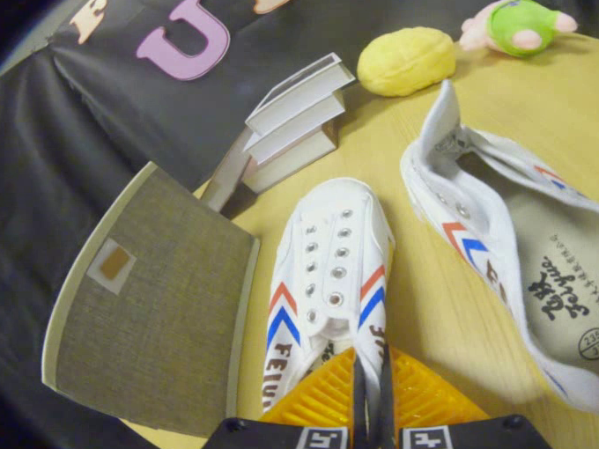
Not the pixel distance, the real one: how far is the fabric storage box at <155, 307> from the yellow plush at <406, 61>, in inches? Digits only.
17.5
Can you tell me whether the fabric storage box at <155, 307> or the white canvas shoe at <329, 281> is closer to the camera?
white canvas shoe
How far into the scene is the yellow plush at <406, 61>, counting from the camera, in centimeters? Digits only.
32.5
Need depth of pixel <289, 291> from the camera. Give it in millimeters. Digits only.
184
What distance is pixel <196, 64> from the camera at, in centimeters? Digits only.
76.8
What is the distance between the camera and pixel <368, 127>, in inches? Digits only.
15.6
